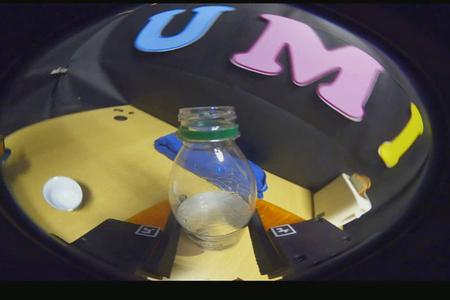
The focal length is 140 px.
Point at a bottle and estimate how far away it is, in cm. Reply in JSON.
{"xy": [211, 181], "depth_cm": 8.5}
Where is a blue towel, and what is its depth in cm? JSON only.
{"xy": [167, 143], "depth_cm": 36.5}
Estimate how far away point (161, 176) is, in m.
0.291
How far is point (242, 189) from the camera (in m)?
0.090
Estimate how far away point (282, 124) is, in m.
0.314
